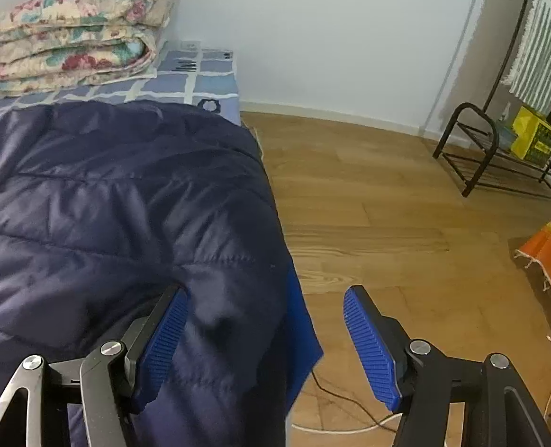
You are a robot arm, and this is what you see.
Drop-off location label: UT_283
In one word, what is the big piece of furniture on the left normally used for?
Sleeping
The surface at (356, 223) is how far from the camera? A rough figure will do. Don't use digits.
eighty-eight centimetres
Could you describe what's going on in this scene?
A bed with a dark, puffy cover on it stands in a room with a wood-look floor and pale walls, with folded floral bedding at its far end. A black metal rack holding something yellow stands at the right, with some orange fabric near it. Two blue-and-black gripper fingers reach in from the bottom of the view.
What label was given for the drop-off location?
The drop-off location is labelled UT_283.
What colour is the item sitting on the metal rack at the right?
Yellow
